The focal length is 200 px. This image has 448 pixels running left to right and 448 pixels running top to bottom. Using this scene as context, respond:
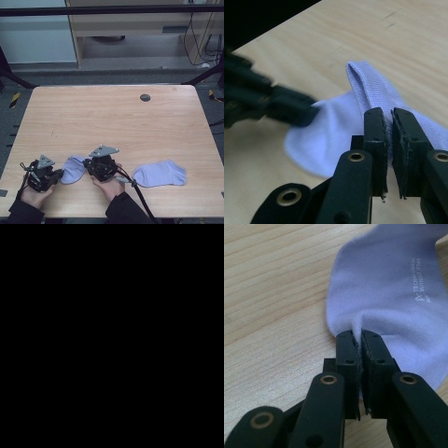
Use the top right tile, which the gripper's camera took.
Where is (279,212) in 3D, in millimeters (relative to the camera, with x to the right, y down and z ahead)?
(-14, 25, 53)

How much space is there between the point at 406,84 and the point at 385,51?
2.36 inches

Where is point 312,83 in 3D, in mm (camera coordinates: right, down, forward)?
(-24, -32, 234)

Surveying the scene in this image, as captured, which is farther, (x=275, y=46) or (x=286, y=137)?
(x=275, y=46)

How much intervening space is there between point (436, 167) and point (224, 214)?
0.559 feet

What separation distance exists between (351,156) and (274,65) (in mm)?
237

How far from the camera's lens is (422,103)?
171 millimetres

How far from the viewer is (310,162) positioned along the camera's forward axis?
0.560 ft

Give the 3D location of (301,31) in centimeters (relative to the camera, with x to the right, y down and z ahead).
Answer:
(-5.0, -12.2, 31.7)

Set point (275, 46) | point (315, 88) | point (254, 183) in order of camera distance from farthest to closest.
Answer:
1. point (275, 46)
2. point (315, 88)
3. point (254, 183)

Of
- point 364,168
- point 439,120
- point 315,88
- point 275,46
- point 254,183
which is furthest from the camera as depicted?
point 275,46

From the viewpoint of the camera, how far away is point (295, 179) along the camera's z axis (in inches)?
6.59

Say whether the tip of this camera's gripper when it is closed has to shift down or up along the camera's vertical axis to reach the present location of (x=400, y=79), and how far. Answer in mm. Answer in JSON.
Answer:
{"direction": "up", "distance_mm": 40}

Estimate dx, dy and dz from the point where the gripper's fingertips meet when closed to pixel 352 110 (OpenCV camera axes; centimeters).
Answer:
(-1.2, -0.8, 7.5)

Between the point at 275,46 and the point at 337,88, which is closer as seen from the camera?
the point at 337,88

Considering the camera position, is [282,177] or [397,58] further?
[397,58]

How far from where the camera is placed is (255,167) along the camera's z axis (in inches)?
7.38

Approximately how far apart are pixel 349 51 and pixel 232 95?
14.3cm

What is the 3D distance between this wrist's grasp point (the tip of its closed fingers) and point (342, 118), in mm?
76

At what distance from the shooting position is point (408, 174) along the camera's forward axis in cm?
7.4

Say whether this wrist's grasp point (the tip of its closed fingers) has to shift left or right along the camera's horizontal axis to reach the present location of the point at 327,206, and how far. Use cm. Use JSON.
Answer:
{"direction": "left", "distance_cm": 2.9}

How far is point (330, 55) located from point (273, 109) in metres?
0.113

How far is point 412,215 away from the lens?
0.123 m

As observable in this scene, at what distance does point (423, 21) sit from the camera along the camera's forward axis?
24.4 cm

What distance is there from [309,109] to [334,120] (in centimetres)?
2.5

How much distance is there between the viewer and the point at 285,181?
6.68 inches

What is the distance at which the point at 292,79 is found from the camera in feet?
0.820
